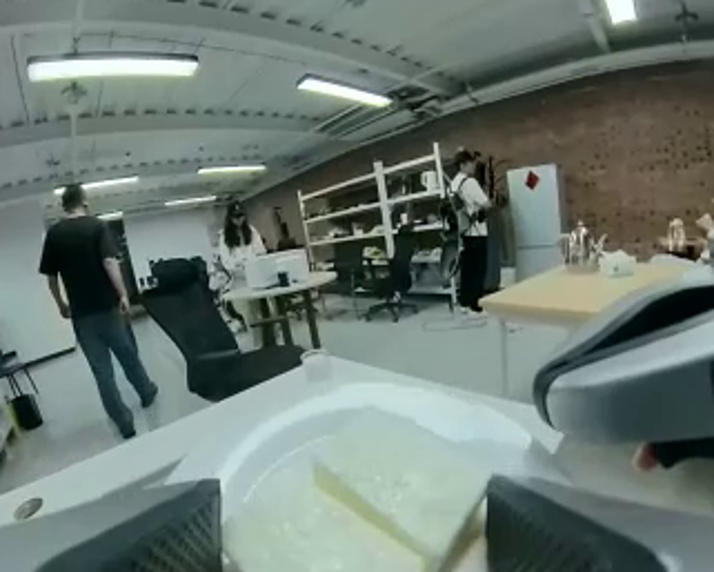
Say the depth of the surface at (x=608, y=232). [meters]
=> Its depth is about 3.0 meters.
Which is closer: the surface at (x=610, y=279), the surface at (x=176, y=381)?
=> That would be the surface at (x=610, y=279).
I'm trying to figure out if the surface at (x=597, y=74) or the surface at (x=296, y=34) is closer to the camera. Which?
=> the surface at (x=296, y=34)
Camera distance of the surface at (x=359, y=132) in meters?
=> It's about 4.6 meters away.
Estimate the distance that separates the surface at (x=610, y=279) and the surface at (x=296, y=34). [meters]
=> 2.7 meters
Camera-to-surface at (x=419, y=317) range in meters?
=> It's roughly 3.6 meters from the lens.
